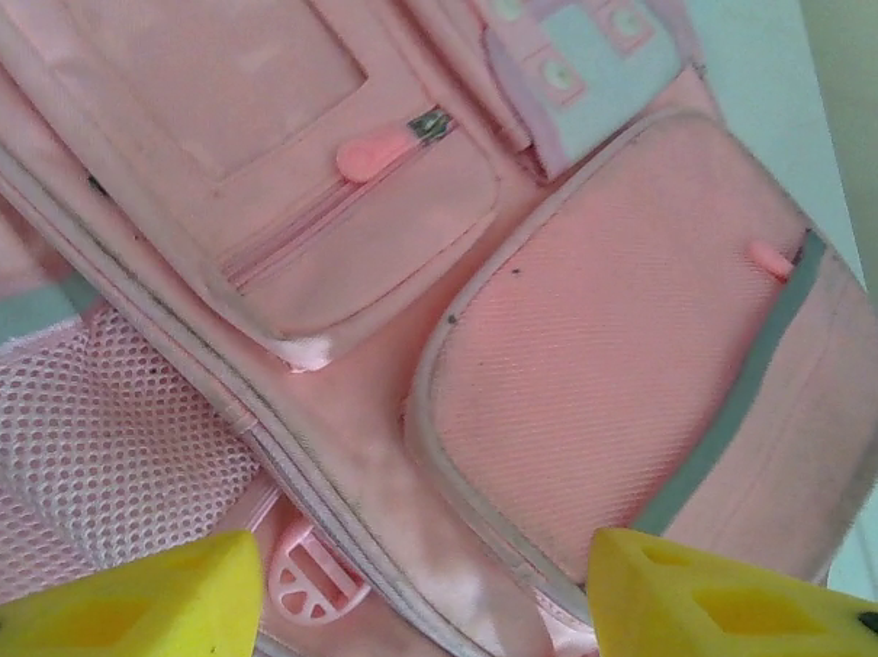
Q: How far does the TCP still need to travel forward to reach the level of the backpack at <602, 350>?
A: 111 millimetres
Q: Looking at the image, how far left or right of the fingertips is the backpack at <602, 350>?
A: Right by 63 millimetres
